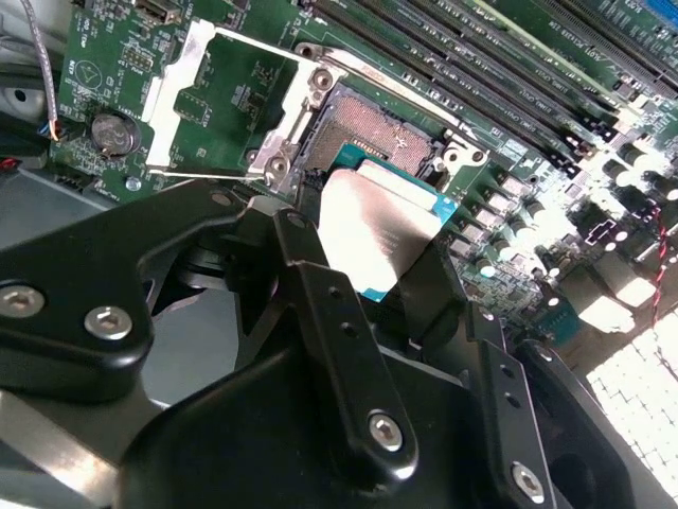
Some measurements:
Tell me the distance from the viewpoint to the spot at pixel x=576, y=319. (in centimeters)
Around 24.3 centimeters.
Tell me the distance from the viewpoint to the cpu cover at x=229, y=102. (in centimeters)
Around 19.6 centimeters.
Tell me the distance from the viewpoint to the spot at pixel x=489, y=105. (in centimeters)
Around 18.9 centimeters.
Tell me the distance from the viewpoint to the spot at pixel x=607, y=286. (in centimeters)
Around 21.8 centimeters.
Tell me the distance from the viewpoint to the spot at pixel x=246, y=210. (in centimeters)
Around 11.5 centimeters.
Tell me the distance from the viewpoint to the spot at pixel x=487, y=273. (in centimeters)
Around 23.1 centimeters.
